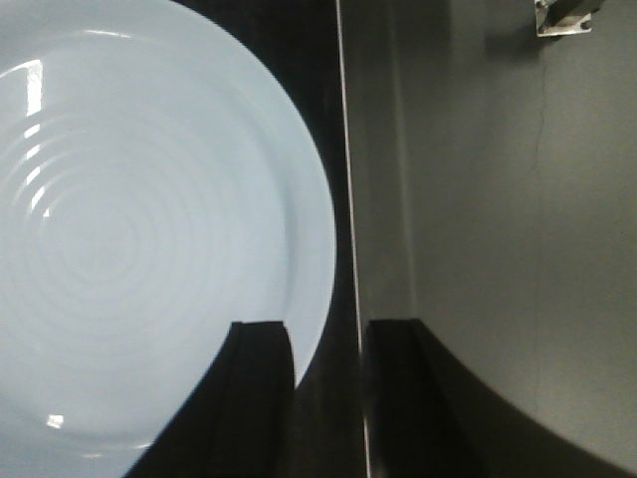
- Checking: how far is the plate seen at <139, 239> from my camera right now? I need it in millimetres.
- about 176 millimetres
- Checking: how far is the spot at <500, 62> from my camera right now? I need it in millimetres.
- about 931 millimetres
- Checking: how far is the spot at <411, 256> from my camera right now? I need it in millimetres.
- about 937 millimetres
